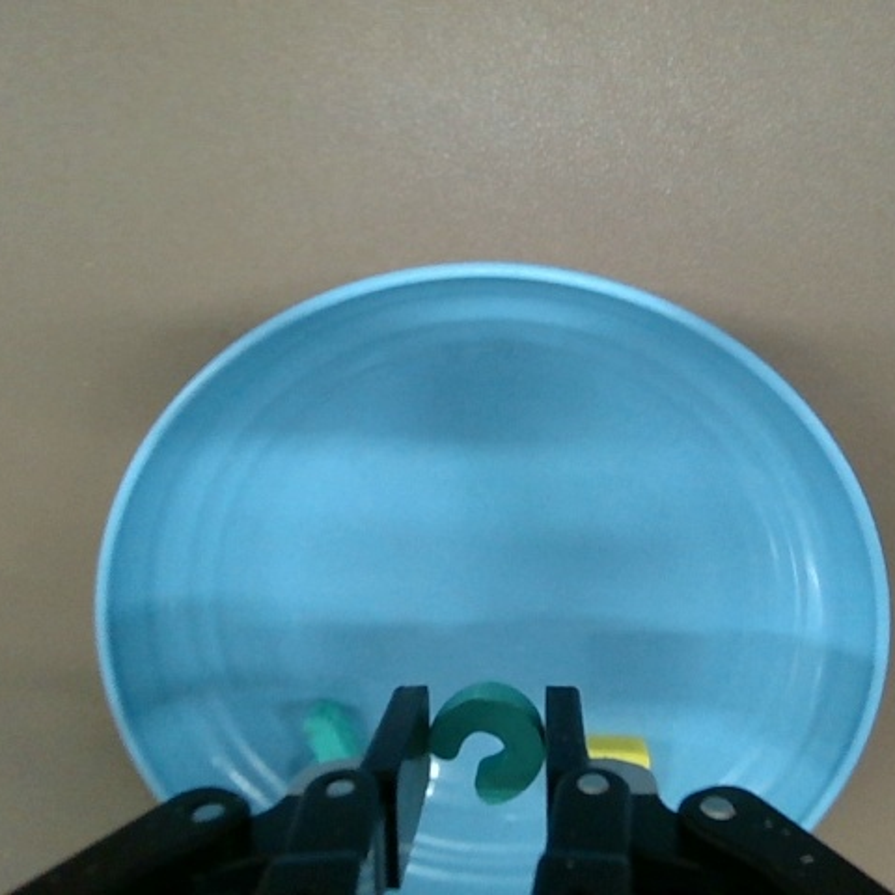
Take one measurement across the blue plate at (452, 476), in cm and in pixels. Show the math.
True span ≈ 18.4 cm
Opposite edges: (109, 526), (881, 552)
Apparent span = sqrt((881 - 109)^2 + (552 - 526)^2) = 772 px
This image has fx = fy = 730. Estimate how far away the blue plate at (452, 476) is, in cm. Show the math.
Distance from the camera = focal length * true span / apparent span = 730 * 18.4 / 772 = 17.4 cm
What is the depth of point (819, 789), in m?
0.193
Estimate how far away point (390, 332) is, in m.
0.175
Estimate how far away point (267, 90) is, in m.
0.169
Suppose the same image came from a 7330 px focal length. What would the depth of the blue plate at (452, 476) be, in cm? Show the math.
Distance from the camera = focal length * true span / apparent span = 7330 * 18.4 / 772 = 174.7 cm
